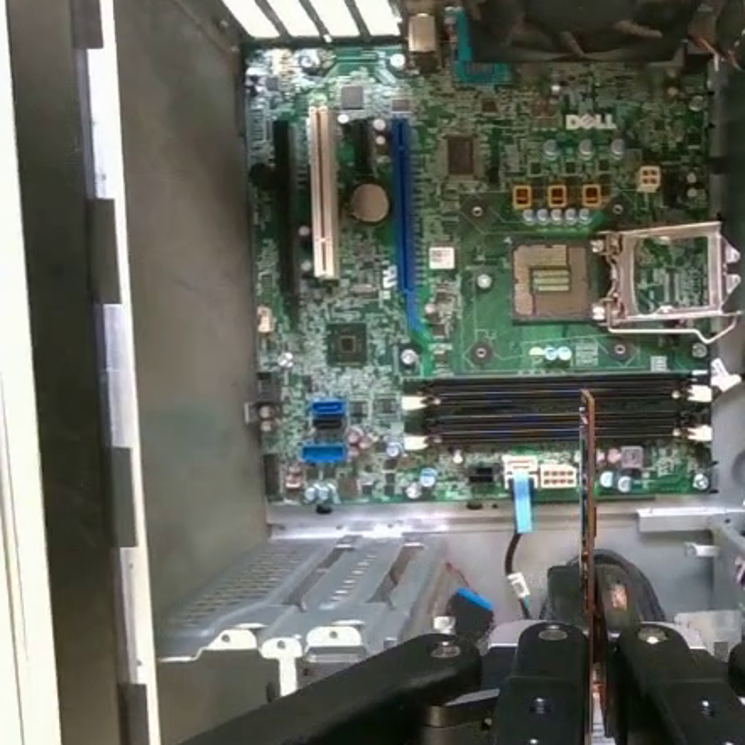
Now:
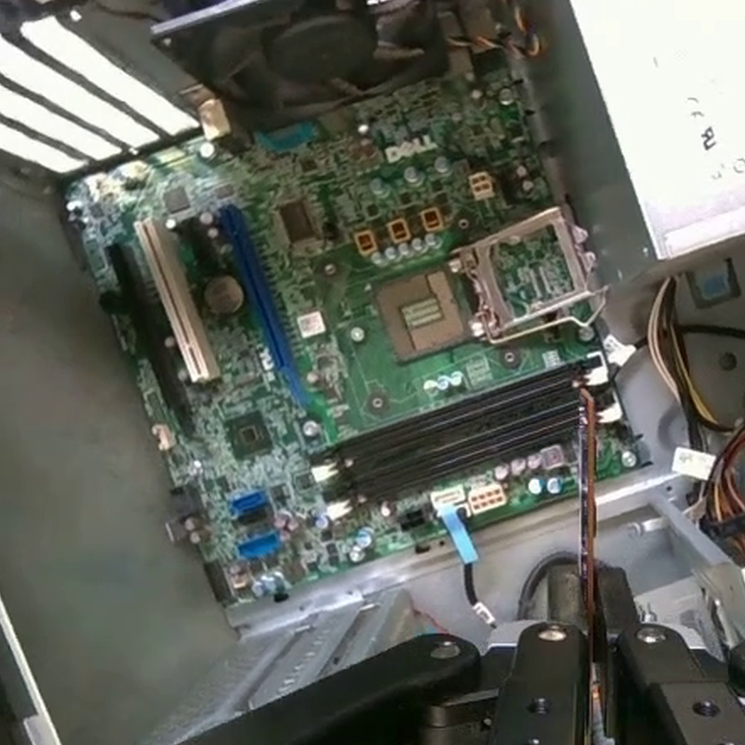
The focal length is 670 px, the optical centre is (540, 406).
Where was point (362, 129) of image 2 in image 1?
[554, 88]
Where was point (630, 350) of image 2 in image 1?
[735, 379]
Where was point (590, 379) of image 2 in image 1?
[693, 394]
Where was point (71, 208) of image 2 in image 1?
[250, 74]
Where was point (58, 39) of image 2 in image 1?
out of view
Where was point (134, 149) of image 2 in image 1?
[329, 37]
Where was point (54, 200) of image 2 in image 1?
[236, 60]
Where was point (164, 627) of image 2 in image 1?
[220, 503]
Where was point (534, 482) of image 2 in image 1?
[607, 475]
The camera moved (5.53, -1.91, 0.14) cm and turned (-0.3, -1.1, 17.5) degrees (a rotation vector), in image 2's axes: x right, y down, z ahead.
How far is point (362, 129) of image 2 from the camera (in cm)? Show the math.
Same point in image 1: (554, 88)
Lens distortion: small
With the camera's turn undone = (554, 88) rotated by (0.3, 1.1, -17.5) degrees = (470, 93)
Shift in x = 470 - 362 = 108 px
Pixels from centre = 470 - 540 = -70 px
Depth = (focal length * move right - pixels from centre * move ahead) / shift = (670 * 5.53 - (-70) * 0.14) / 108 = (3705.1 - (-9.8)) / 108 = 3714.9 / 108 = 34.4 cm
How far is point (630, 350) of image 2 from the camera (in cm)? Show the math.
Same point in image 1: (735, 379)
Lens distortion: small
With the camera's turn undone = (735, 379) rotated by (0.3, 1.1, -17.5) degrees = (731, 316)
Shift in x = 731 - 630 = 101 px
Pixels from centre = 731 - 540 = 191 px
Depth = (focal length * move right - pixels from centre * move ahead) / shift = (670 * 5.53 - 191 * 0.14) / 101 = (3705.1 - 26.74) / 101 = 3678.36 / 101 = 36.4 cm
